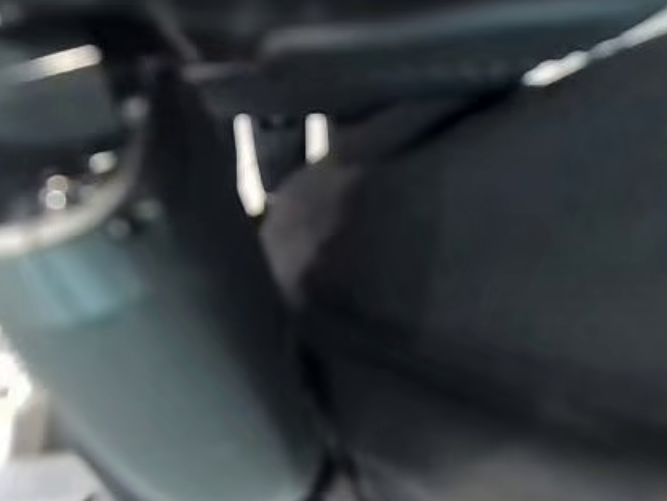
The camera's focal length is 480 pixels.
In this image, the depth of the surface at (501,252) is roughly 3.3 inches.
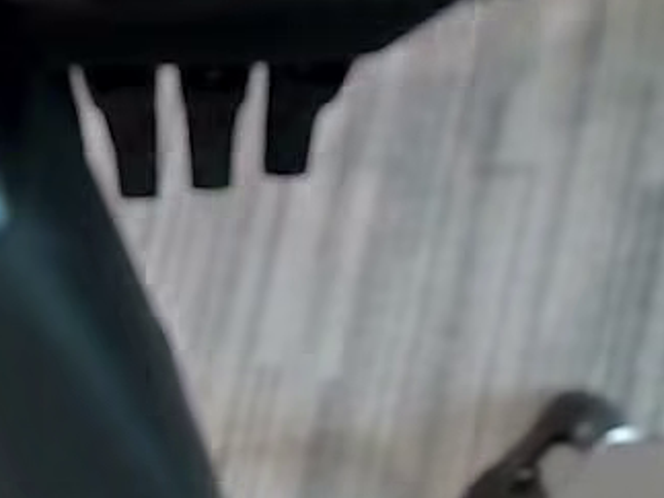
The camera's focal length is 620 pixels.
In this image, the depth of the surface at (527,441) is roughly 22.5 inches.
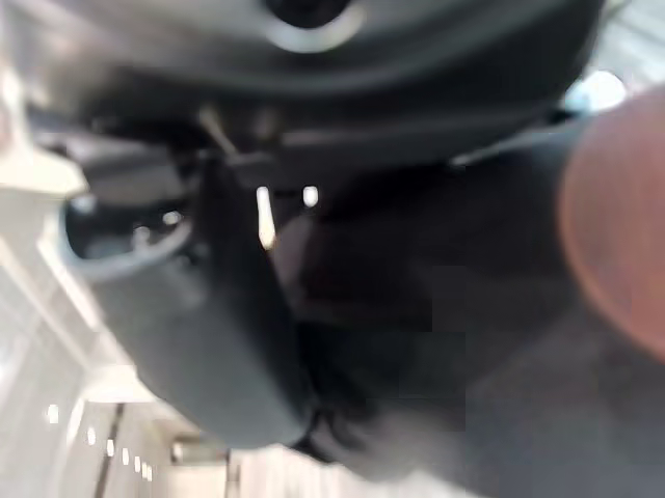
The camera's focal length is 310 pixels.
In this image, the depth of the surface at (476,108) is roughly 2.4 inches.
